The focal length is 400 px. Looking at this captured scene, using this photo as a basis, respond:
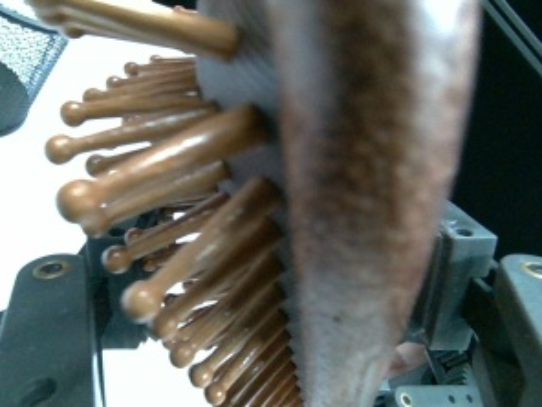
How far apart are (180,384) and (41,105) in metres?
0.23

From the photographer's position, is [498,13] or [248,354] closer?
[248,354]

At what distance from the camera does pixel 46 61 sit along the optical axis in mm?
221

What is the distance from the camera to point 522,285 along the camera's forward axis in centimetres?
7.1

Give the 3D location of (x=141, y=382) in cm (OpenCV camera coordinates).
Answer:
(-7.9, 10.9, 23.7)

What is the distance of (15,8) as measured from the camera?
186 millimetres

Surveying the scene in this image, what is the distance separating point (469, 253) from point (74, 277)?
7.8cm

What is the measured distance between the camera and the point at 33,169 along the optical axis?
258mm

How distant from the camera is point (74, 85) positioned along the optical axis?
0.33m

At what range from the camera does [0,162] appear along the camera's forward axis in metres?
0.24

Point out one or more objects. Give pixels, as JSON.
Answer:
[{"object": "bristles", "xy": [163, 241]}]

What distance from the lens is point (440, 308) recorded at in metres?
0.09

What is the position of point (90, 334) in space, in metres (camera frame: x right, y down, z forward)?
(-0.027, 0.020, 0.058)

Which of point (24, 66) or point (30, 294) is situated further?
point (24, 66)

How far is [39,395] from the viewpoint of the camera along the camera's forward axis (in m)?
0.05

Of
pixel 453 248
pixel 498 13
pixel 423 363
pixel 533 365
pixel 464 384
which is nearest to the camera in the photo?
pixel 533 365

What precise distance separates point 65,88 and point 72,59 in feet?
0.15
